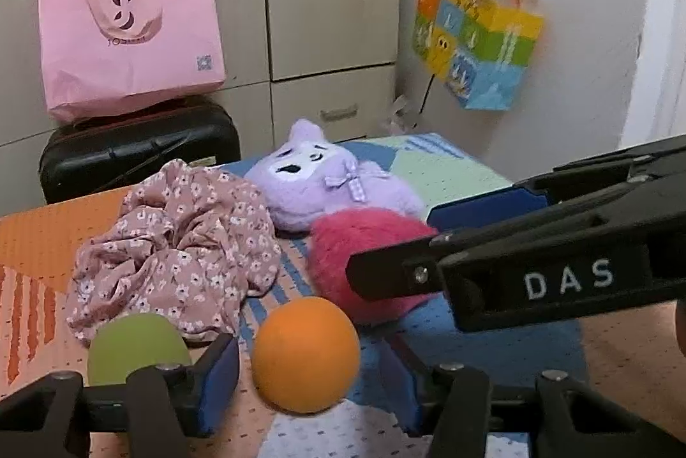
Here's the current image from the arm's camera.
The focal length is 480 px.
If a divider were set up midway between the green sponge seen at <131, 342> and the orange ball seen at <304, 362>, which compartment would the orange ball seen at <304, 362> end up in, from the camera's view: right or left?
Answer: Right.
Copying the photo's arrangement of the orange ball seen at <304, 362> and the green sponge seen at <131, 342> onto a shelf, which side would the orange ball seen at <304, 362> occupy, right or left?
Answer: Right.
